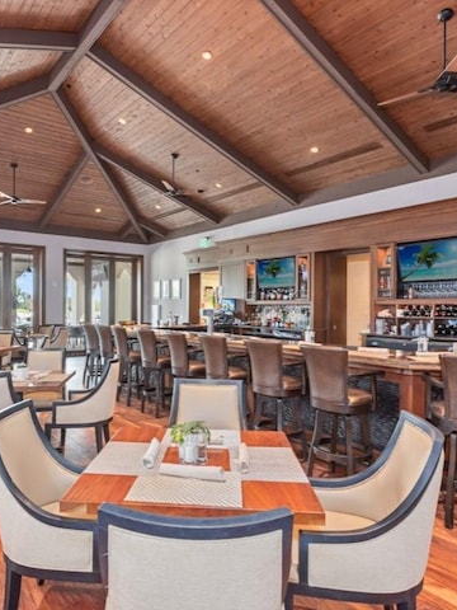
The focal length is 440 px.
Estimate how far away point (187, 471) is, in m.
1.775
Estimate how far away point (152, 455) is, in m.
1.910
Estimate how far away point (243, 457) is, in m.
1.944
